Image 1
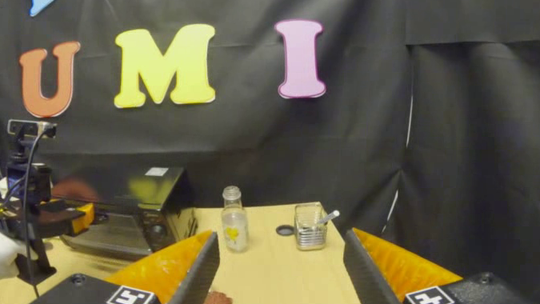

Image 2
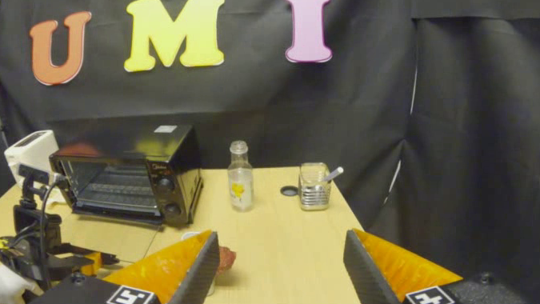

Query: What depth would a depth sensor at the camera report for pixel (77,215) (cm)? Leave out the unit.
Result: 51.1
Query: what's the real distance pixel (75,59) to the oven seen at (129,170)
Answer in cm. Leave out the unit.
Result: 56.4
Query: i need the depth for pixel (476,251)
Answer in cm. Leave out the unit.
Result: 52.7
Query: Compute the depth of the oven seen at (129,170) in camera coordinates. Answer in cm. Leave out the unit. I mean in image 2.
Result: 63.8
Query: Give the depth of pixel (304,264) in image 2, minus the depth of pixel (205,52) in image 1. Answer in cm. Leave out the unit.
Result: -30.7
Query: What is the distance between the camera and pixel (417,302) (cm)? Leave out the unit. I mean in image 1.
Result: 6.3
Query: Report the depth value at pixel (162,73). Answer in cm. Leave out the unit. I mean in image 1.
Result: 75.7
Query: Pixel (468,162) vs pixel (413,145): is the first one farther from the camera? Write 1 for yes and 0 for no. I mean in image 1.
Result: 0
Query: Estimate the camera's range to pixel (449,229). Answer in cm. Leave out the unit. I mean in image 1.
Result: 64.4
